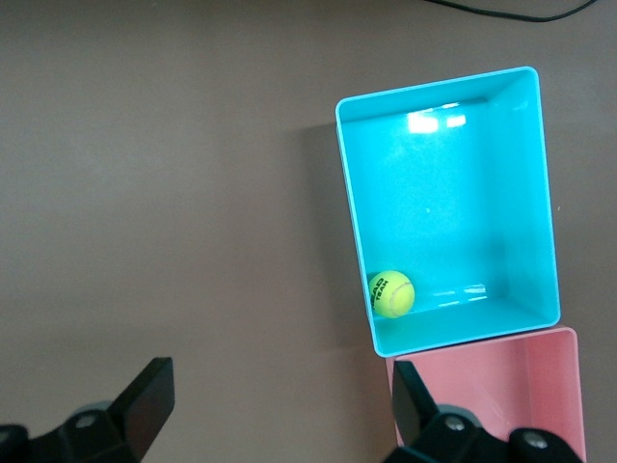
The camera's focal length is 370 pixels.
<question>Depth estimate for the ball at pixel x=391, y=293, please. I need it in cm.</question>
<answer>About 50.1 cm</answer>
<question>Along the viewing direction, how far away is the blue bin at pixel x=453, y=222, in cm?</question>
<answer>About 55.0 cm</answer>
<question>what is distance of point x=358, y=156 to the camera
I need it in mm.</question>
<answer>About 536 mm</answer>
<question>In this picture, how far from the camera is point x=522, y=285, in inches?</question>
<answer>About 20.7 in</answer>
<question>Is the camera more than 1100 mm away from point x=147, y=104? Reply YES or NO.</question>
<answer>NO</answer>
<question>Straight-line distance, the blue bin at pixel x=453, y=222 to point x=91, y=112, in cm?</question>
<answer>About 54.3 cm</answer>
